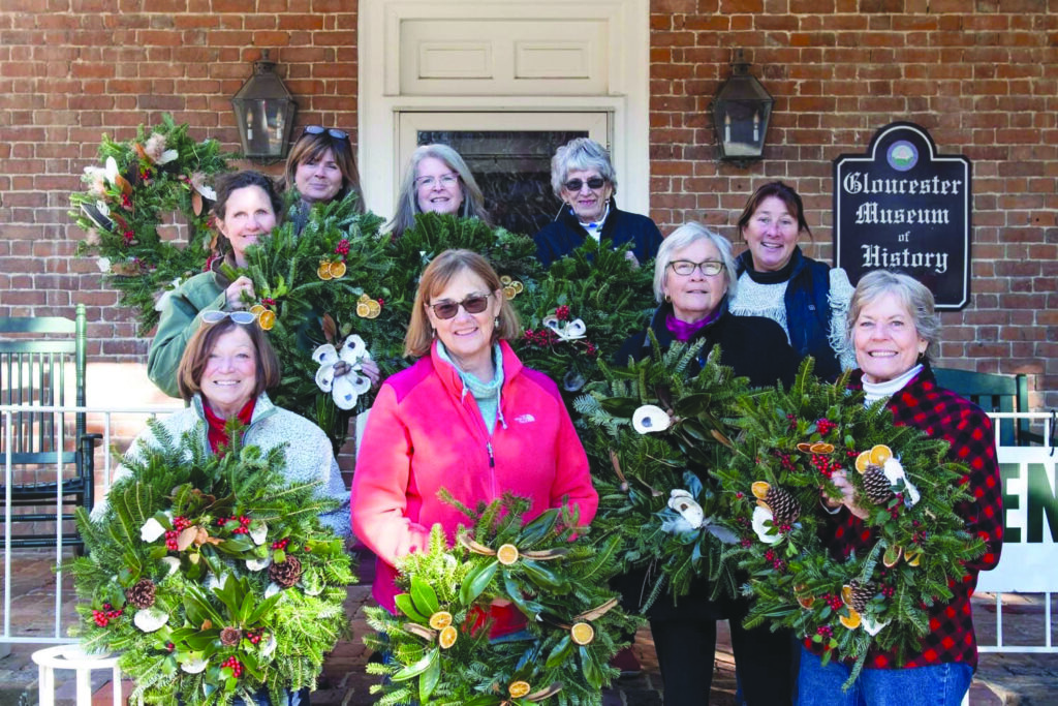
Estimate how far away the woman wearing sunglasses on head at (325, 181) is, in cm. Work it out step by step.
Opposite edges: (342, 130), (295, 233)
Real span: about 40.7 cm
Span in pixels = sqrt((342 - 295)^2 + (233 - 130)^2) = 113 px
Focal length: about 1120 px
Distance from the camera = focal length * real span / span in pixels = 1120 * 40.7 / 113 = 403.4 cm
